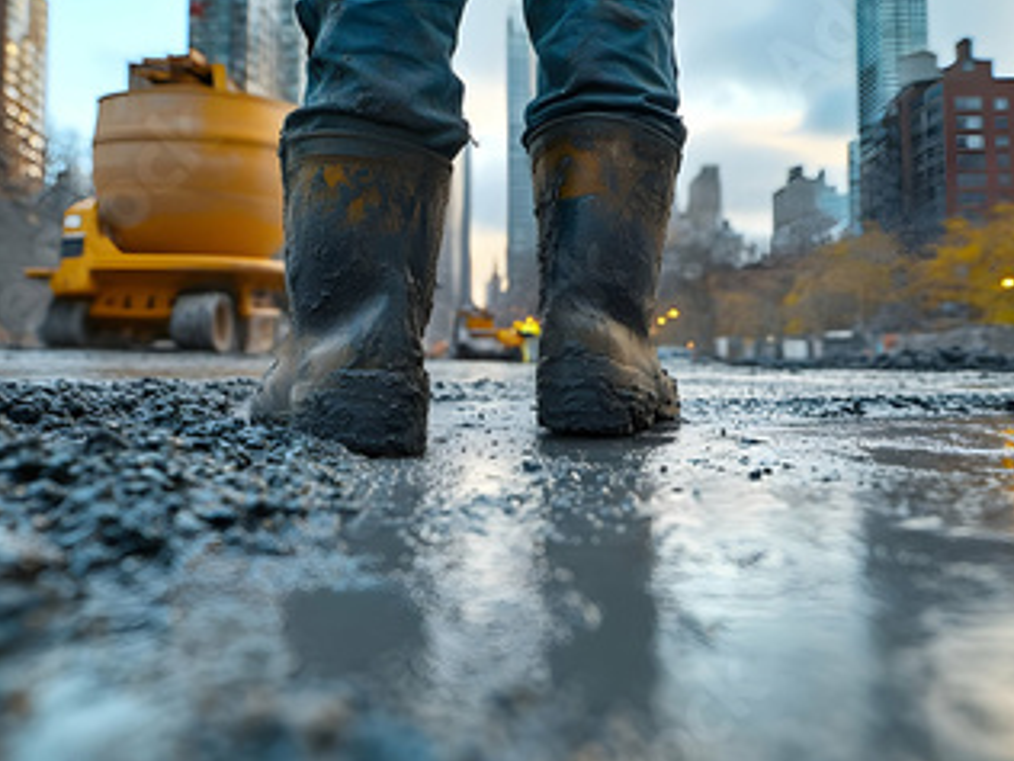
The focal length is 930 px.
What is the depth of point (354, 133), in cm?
85.8
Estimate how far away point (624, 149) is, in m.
0.932
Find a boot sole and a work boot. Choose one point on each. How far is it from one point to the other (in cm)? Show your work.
Boot sole: pixel (370, 412), depth ≈ 79.9 cm
Work boot: pixel (357, 290), depth ≈ 85.6 cm
Gap in the image plane ≈ 11.0 cm
Depth gap = 85.6 − 79.9 = 5.7 cm
Distance = √(gap in the image plane² + depth gap²) = √(11.0² + 5.7²) = 12.4 cm
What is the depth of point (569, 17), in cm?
95.0
